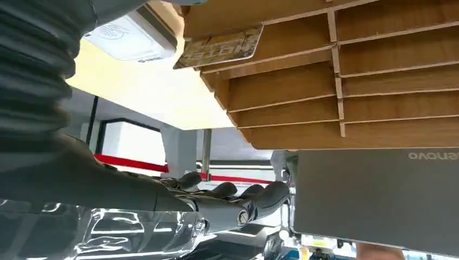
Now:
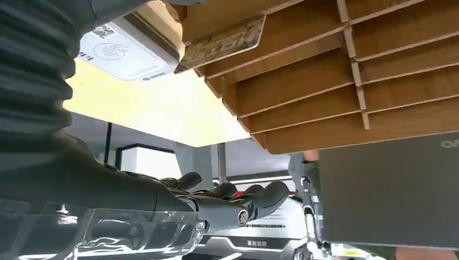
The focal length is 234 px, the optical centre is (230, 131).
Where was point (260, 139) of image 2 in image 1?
[246, 133]
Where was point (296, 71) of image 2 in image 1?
[286, 76]
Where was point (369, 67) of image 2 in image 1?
[351, 84]
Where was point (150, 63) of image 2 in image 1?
[148, 47]
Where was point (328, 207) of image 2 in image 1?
[301, 201]
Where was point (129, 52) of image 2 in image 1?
[127, 34]
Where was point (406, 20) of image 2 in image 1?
[387, 47]
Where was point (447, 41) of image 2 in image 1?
[418, 70]
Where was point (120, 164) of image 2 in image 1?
[103, 138]
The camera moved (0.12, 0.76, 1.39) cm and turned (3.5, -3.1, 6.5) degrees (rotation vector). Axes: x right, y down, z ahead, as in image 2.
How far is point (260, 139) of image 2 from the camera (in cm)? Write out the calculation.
In image 1: (246, 133)
Lens distortion: small
Without the rotation = (246, 133) rotated by (-3.5, 3.1, -6.5) degrees = (260, 145)
Parallax in y = 145 − 139 = 6 px, too small to triangulate
Depth by eye ≈ 24.1 cm
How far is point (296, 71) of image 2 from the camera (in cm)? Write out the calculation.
In image 1: (286, 76)
Lens distortion: small
Without the rotation = (286, 76) rotated by (-3.5, 3.1, -6.5) degrees = (293, 84)
Parallax in y = 84 − 71 = 13 px
Pixels from centre = 84 − 131 = -47 px
Depth = (focal length × move down − pixels from centre × move ahead) / parallax = (234 × 0.76 − (-47) × 1.39) / 13 = (177.84 − (-65.33)) / 13 = 243.17 / 13 = 18.7 cm
